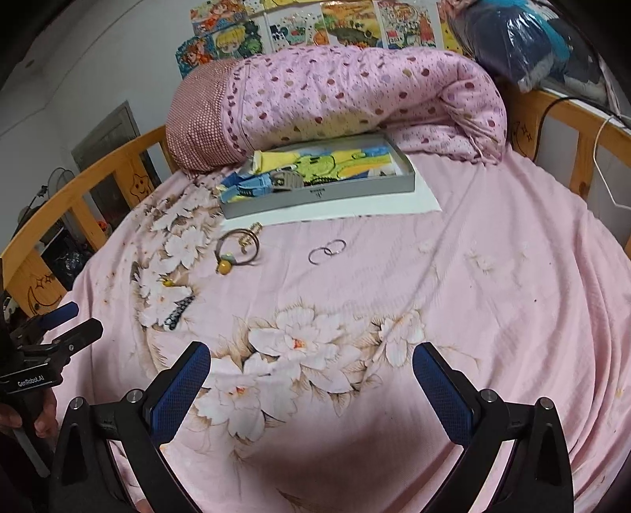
Depth of the rolled pink dotted quilt seen at 355,90 from the viewer, in inches? Round it. If something is missing from the image, reply none.
About 15 in

Report the depth value at the grey tray. Measure in inches. Round it. If something is missing from the image, reply none.
About 15 in

